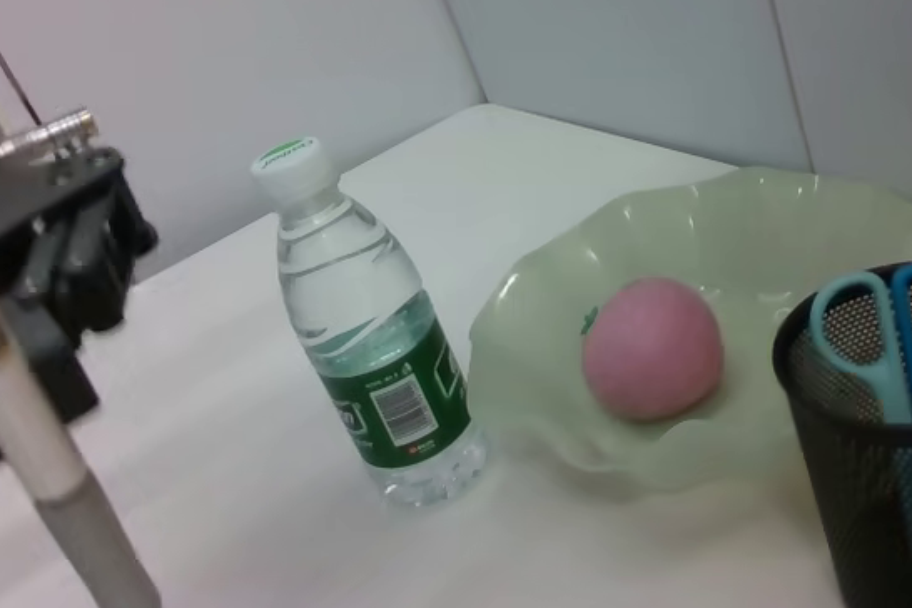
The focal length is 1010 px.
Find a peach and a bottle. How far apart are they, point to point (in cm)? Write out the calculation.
Peach: pixel (648, 348), depth: about 44.5 cm
Bottle: pixel (368, 348), depth: about 43.4 cm
Difference across the image: about 12.2 cm
Depth difference = 44.5 - 43.4 = 1.1 cm
Distance = sqrt(difference across the image^2 + depth difference^2) = sqrt(12.2^2 + 1.1^2) = 12.2 cm
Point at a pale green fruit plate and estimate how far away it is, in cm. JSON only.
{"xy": [777, 229], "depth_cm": 52.2}
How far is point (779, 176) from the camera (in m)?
0.529
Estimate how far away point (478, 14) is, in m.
0.871
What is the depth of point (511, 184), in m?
0.769
